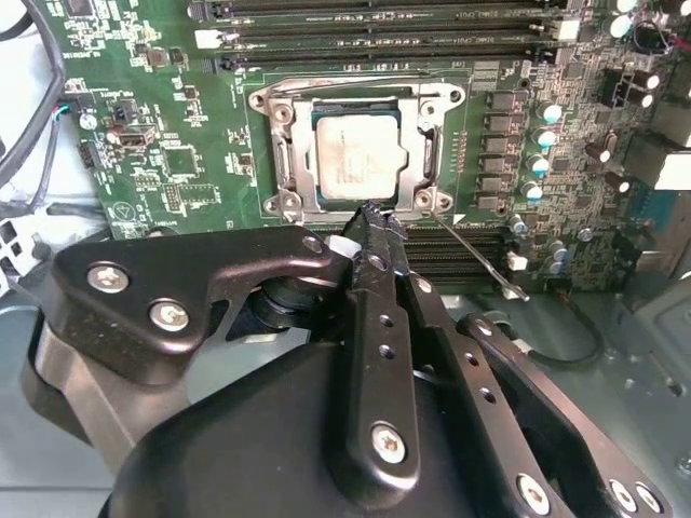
Along the viewing direction, how far away is the spot at (504, 330)? -> Roughly 24.2cm from the viewpoint.
Please estimate how far the spot at (504, 330) lies from the spot at (596, 275). -> Estimated: 7.0cm.
Tell me: the spot at (415, 188) or the spot at (572, 282), which is nearer the camera? -> The closer one is the spot at (415, 188).
What's the range from the camera to the spot at (161, 340)? -> Around 6.5cm.
What is the depth value of the spot at (185, 291)? -> It's about 7.5cm away.
